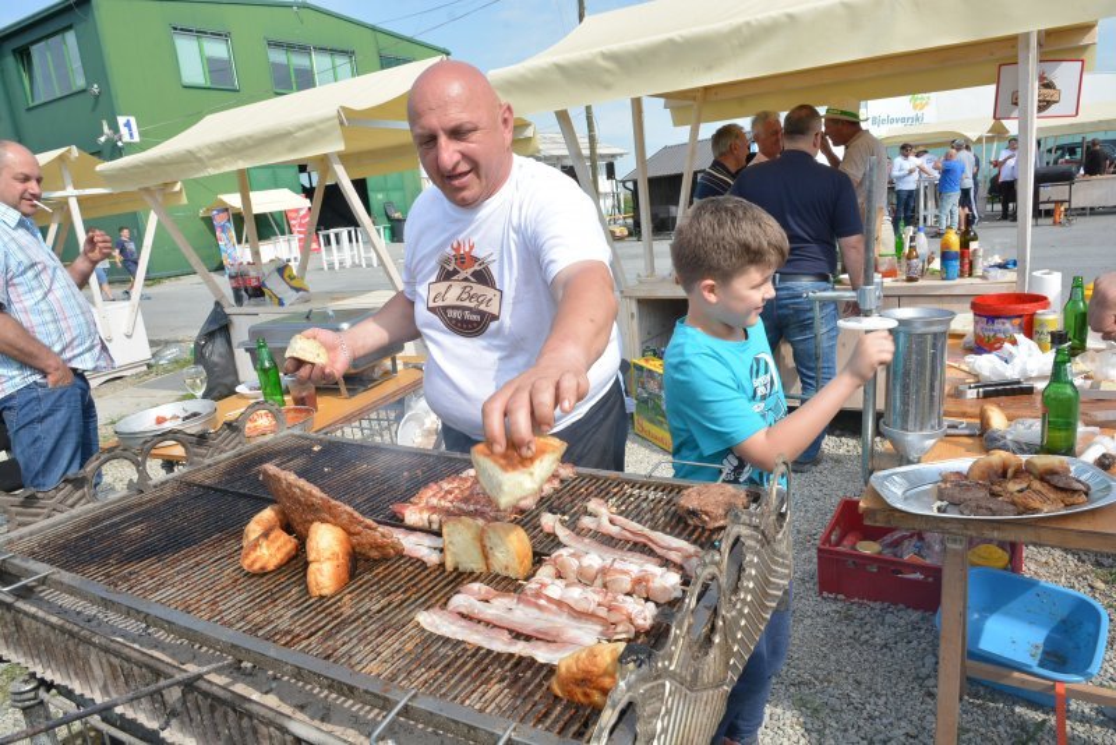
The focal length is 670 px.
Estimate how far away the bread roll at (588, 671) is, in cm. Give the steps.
Edge pixels: (603, 642), (588, 706)
Real size ≈ 12.7 cm
Size in pixels = √((603 - 588)² + (706 - 642)²) = 66 px
Distance from the camera = focal length · real size / size in pixels = 670 · 12.7 / 66 = 128.9 cm
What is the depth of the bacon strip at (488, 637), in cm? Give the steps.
Edge pixels: (416, 614), (568, 656)
Real size ≈ 36.7 cm
Size in pixels = √((568 - 416)² + (656 - 614)²) = 158 px
Distance from the camera = focal length · real size / size in pixels = 670 · 36.7 / 158 = 155.6 cm
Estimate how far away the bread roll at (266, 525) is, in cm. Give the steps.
Edge pixels: (241, 542), (285, 519)
Real size ≈ 15.8 cm
Size in pixels = √((285 - 241)² + (542 - 519)²) = 50 px
Distance from the camera = focal length · real size / size in pixels = 670 · 15.8 / 50 = 211.7 cm
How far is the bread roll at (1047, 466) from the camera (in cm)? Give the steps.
Edge pixels: (1025, 466), (1070, 466)
Real size ≈ 13.9 cm
Size in pixels = 1070 - 1025 = 45 px
Distance from the camera = focal length · real size / size in pixels = 670 · 13.9 / 45 = 207.0 cm
